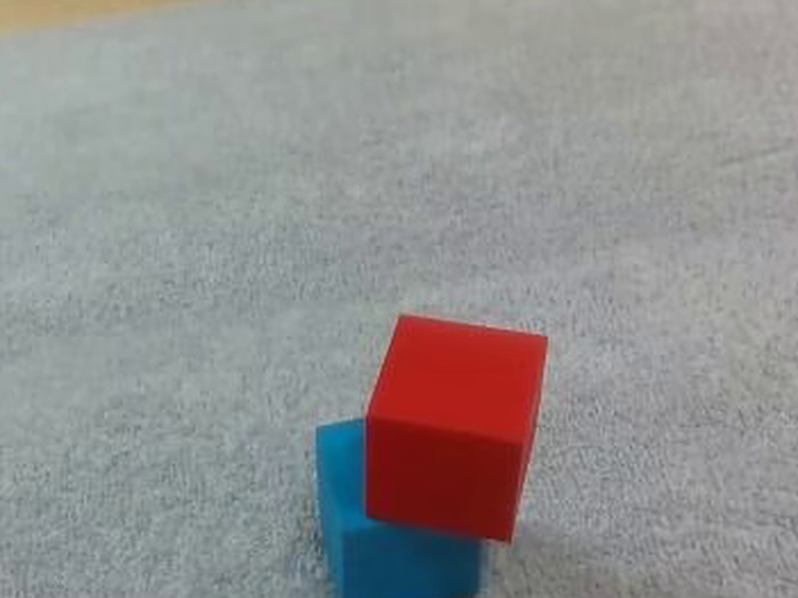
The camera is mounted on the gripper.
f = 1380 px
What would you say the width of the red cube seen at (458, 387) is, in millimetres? 38
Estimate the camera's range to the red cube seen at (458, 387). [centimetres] 32.6
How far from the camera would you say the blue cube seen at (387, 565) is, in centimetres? 36.0
